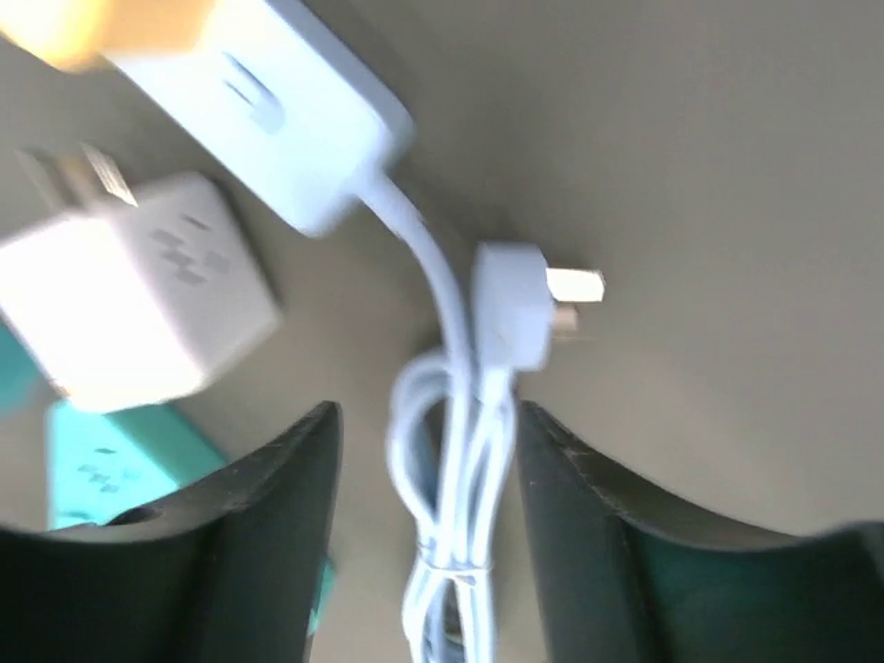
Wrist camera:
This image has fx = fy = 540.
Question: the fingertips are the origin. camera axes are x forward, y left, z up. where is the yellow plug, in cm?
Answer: [-4.3, 7.0, 8.0]

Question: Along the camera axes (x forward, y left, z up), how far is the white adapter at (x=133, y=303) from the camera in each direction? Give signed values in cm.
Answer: [15.4, 8.8, 0.9]

